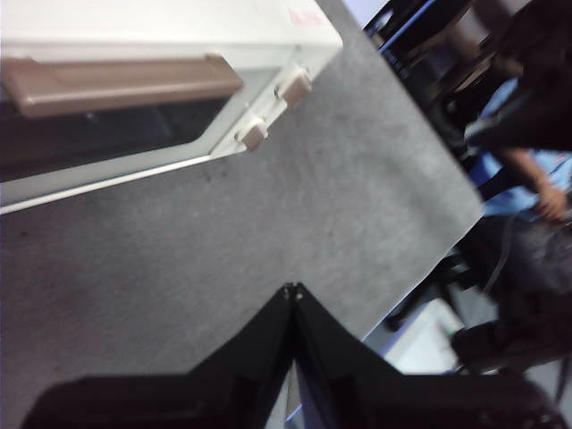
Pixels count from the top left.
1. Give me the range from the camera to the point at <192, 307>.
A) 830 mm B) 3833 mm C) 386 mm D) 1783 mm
C)
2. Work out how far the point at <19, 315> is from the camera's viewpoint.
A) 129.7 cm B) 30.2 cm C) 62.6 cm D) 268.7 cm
B)
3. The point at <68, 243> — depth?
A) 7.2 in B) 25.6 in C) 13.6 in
C)
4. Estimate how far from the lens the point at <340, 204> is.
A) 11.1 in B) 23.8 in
B)
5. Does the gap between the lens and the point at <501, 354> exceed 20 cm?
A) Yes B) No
A)
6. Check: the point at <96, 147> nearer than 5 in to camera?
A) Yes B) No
B)
